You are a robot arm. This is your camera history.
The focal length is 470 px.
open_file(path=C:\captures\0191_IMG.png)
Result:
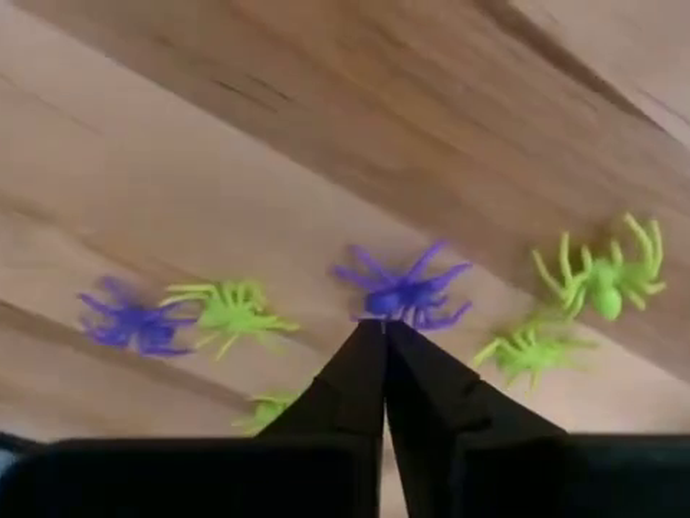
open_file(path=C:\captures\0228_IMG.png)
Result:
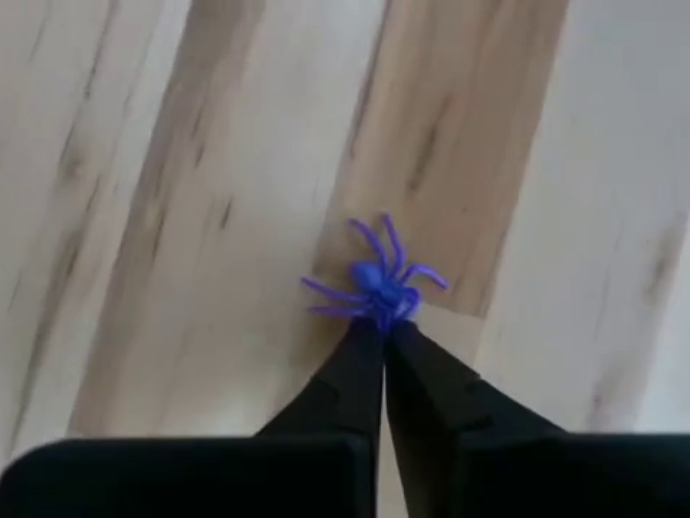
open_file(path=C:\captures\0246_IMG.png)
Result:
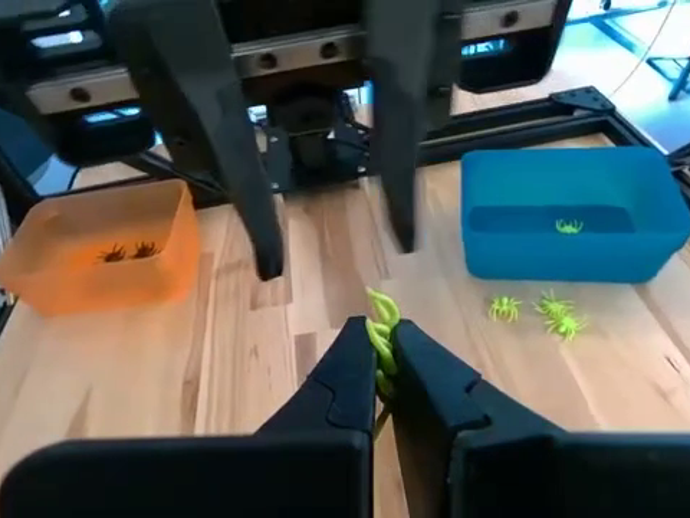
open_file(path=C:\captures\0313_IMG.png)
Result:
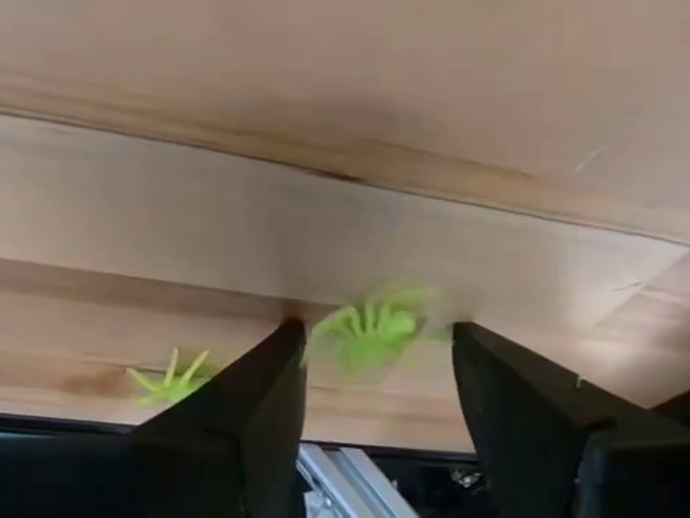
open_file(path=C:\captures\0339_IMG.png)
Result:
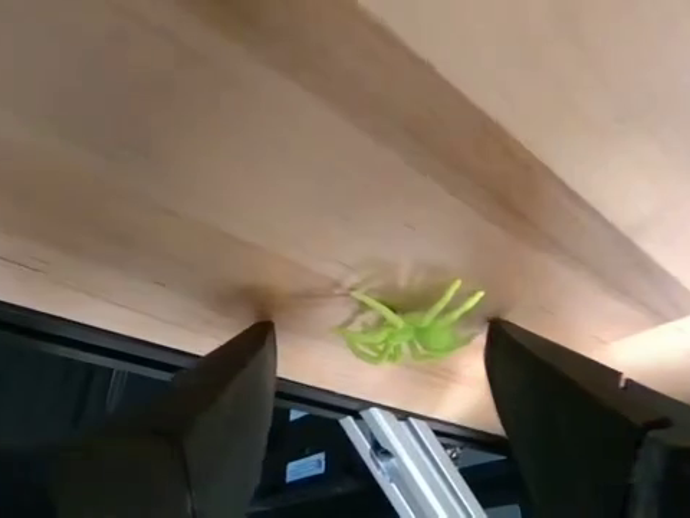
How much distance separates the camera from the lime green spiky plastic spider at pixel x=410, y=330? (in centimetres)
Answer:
Looking through the camera, the lime green spiky plastic spider at pixel x=410, y=330 is about 10.5 cm away.
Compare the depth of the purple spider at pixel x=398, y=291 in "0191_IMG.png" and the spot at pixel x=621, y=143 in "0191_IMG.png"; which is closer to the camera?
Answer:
From the camera's viewpoint, the closer of the purple spider at pixel x=398, y=291 in "0191_IMG.png" and the spot at pixel x=621, y=143 in "0191_IMG.png" is the spot at pixel x=621, y=143 in "0191_IMG.png".
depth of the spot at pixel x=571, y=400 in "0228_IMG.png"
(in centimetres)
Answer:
In camera coordinates, the spot at pixel x=571, y=400 in "0228_IMG.png" has a depth of 11.1 cm.
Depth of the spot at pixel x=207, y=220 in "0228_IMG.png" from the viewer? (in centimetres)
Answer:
The distance between the lens and the spot at pixel x=207, y=220 in "0228_IMG.png" is 10.5 cm.
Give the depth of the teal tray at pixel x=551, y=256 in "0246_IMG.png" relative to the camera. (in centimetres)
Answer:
Measured from the camera, the teal tray at pixel x=551, y=256 in "0246_IMG.png" is 41.0 cm away.
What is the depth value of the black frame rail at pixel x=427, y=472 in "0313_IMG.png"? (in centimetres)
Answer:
The estimated depth of the black frame rail at pixel x=427, y=472 in "0313_IMG.png" from the camera is 19.2 cm.
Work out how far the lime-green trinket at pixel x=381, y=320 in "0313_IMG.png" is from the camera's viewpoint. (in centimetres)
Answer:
The lime-green trinket at pixel x=381, y=320 in "0313_IMG.png" lies at roughly 10.3 cm from the camera.
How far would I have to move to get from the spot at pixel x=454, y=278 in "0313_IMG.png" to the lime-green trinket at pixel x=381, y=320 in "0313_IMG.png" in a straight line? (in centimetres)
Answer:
The real-world distance between the spot at pixel x=454, y=278 in "0313_IMG.png" and the lime-green trinket at pixel x=381, y=320 in "0313_IMG.png" is approximately 2.1 cm.
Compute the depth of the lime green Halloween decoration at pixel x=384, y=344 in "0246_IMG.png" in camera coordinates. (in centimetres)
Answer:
The lime green Halloween decoration at pixel x=384, y=344 in "0246_IMG.png" appears at a camera distance of 9.1 cm.
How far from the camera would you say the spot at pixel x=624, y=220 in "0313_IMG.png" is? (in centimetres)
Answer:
Measured from the camera, the spot at pixel x=624, y=220 in "0313_IMG.png" is 7.6 cm away.
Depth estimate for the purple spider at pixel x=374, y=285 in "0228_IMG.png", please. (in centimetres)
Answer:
Along the camera's viewing axis, the purple spider at pixel x=374, y=285 in "0228_IMG.png" is 10.4 cm out.
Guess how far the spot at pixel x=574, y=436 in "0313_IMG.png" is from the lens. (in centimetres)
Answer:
The camera is separated from the spot at pixel x=574, y=436 in "0313_IMG.png" by 6.1 cm.
